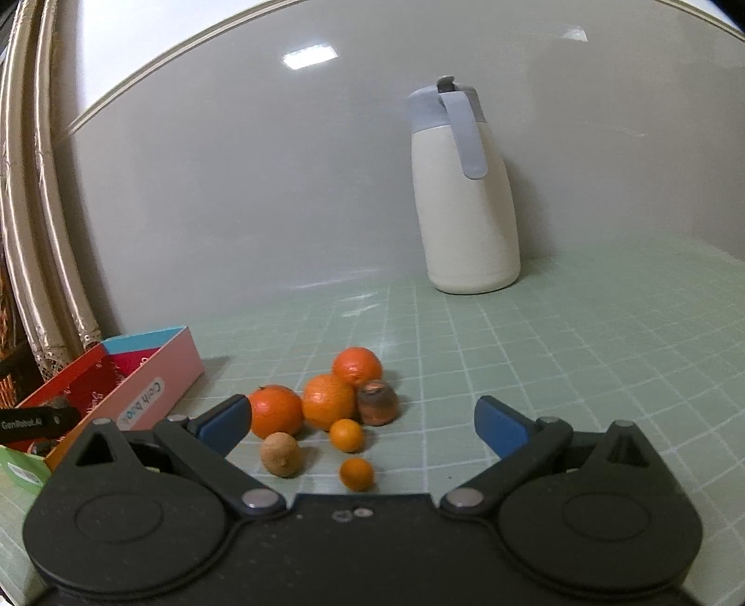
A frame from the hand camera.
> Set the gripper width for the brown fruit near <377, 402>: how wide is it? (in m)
0.028m
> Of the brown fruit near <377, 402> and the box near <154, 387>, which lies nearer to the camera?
the brown fruit
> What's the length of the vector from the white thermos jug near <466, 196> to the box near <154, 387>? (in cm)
37.8cm
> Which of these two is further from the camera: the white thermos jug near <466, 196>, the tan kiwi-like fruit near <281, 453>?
the white thermos jug
